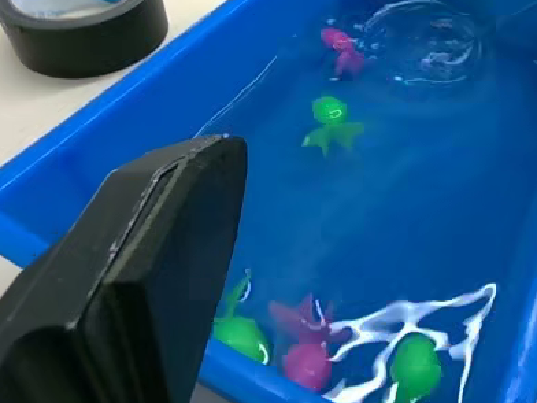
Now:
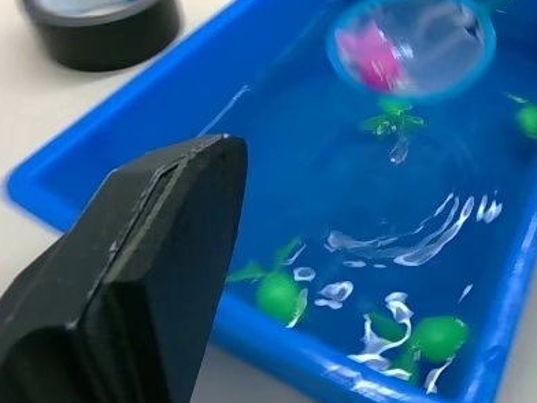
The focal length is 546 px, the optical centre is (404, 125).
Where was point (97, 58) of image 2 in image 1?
[75, 63]
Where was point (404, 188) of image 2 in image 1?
[407, 207]
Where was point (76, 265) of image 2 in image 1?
on the gripper
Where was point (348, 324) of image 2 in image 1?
[348, 360]
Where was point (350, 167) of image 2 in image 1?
[347, 184]
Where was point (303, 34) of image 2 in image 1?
[297, 40]
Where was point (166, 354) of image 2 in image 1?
on the gripper
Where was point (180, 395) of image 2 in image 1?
on the gripper
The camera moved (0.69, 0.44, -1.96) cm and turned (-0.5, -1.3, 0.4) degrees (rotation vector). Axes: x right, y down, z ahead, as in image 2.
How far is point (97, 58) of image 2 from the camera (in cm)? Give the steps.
In image 1: (75, 63)
Lens distortion: small
Corrected for the turn = (75, 63) rotated by (0.5, 1.3, -0.4) degrees = (91, 61)
Parallax in x = 91 − 97 = -6 px, too small to triangulate
Estimated depth ≈ 32.8 cm
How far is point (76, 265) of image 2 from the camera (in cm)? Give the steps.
In image 1: it moves with the camera, so can't triangulate
Estimated depth ≈ 5.6 cm
